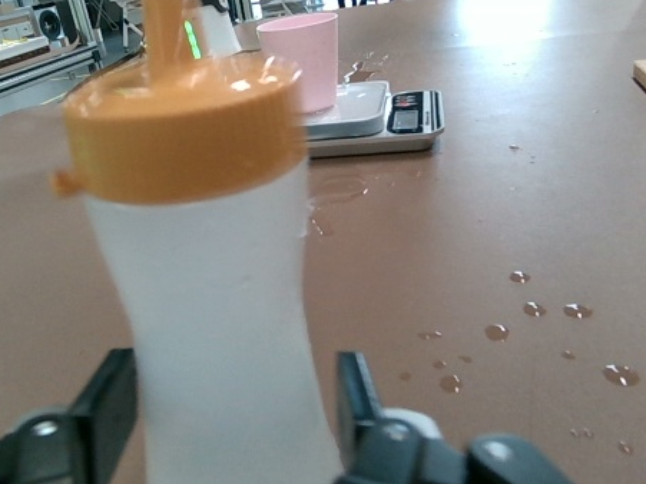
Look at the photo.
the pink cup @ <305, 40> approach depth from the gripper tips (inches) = 13.9
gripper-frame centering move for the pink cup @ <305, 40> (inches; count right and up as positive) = +1.6, +5.5
